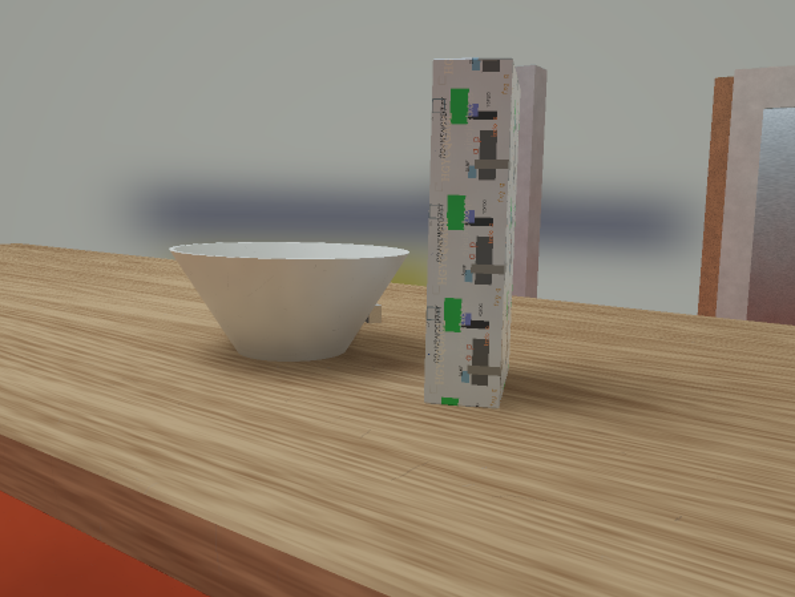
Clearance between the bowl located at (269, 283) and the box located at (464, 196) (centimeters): 3
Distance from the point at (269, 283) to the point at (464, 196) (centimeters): 13
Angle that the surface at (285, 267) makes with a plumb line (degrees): 31
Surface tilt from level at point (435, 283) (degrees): 90
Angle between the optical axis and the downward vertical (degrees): 82
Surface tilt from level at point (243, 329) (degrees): 58
